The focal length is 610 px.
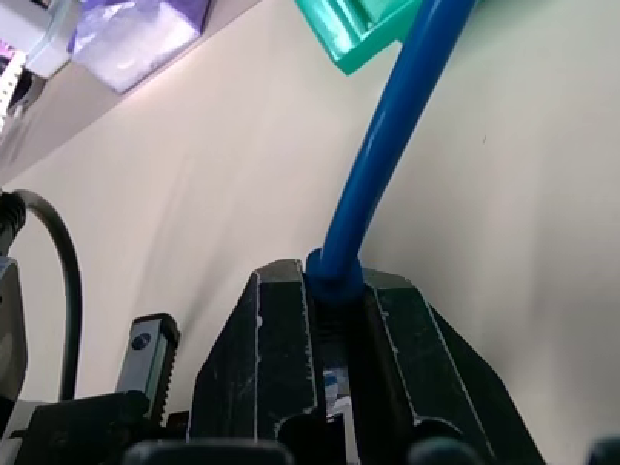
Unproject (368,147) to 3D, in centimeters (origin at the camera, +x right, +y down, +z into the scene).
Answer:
(0.7, -1.1, 8.0)

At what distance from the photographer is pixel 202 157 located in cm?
28.2

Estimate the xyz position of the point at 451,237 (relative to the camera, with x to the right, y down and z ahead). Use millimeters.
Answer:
(36, 2, 158)

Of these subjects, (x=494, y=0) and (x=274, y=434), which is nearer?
(x=274, y=434)

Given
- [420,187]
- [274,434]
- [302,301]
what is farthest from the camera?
[420,187]

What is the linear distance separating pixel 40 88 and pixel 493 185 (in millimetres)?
580

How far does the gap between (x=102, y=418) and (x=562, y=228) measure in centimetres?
11.4

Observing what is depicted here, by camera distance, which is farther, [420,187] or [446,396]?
[420,187]

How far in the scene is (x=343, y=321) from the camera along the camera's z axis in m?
0.099

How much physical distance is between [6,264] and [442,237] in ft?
0.339

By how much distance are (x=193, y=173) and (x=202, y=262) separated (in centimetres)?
5.8

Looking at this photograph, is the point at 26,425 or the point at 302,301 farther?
the point at 26,425

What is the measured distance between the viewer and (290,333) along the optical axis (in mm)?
76

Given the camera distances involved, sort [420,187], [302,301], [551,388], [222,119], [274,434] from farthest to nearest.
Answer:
[222,119] > [420,187] > [551,388] > [302,301] > [274,434]

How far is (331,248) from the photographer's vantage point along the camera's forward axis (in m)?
0.090

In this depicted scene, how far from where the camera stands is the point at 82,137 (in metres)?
0.446

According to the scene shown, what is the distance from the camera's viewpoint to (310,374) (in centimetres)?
7.0

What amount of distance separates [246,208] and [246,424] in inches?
6.81

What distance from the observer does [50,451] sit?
0.132 meters

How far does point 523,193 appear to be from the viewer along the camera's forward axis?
0.147 meters

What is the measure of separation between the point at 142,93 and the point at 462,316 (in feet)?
0.987

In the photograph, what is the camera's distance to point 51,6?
597mm

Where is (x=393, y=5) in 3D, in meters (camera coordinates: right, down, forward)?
(0.023, -0.063, 0.174)
